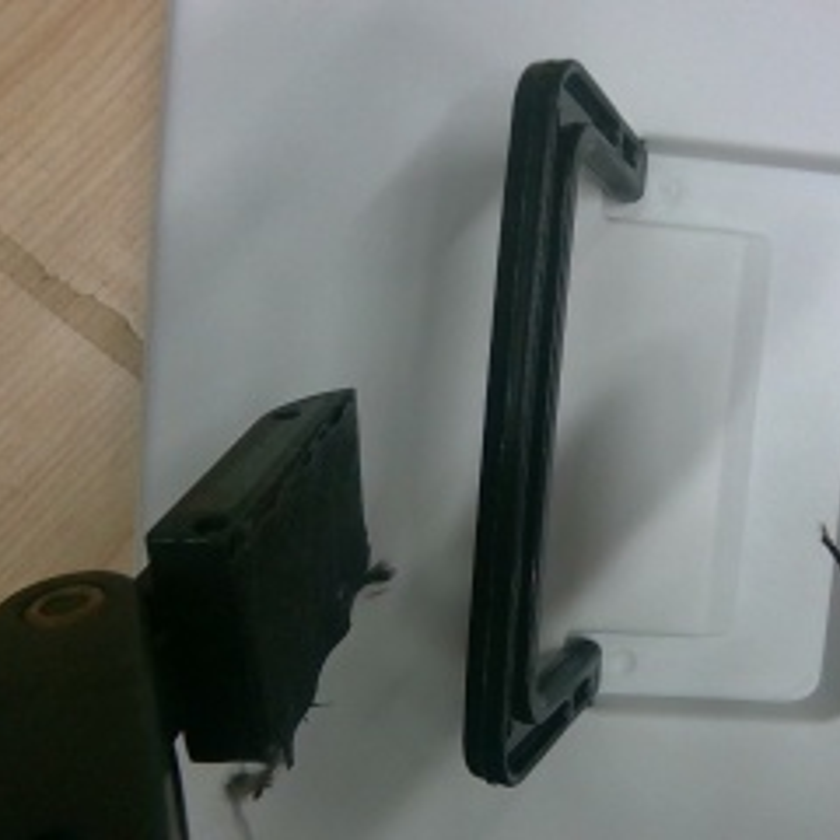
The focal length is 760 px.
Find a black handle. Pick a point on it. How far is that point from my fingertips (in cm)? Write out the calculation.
Where the fingertips would meet: at (603, 471), depth ≈ 11.4 cm
Black handle: at (526, 435), depth ≈ 10.2 cm
Forward = object depth - fingertip depth = 10.2 - 11.4 = -1.2 cm
Right of the fingertips ≈ -1.1 cm
Down from the fingertips ≈ -0.5 cm
Straight-line distance = √(forward² + right² + down²) = √((-1.2)² + (-1.1)² + (-0.5)²) = 1.7 cm
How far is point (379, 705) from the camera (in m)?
0.15
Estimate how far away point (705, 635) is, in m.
0.15
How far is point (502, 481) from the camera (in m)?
0.10
